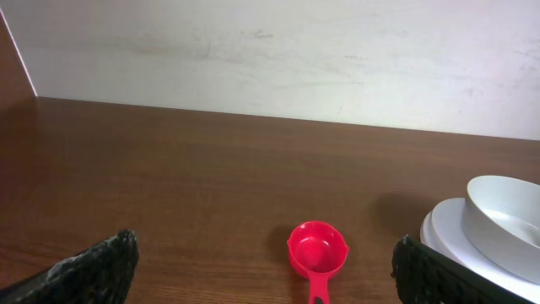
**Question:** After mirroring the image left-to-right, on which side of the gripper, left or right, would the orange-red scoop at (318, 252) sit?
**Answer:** left

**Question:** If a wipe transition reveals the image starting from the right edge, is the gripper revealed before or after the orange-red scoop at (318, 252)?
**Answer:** after

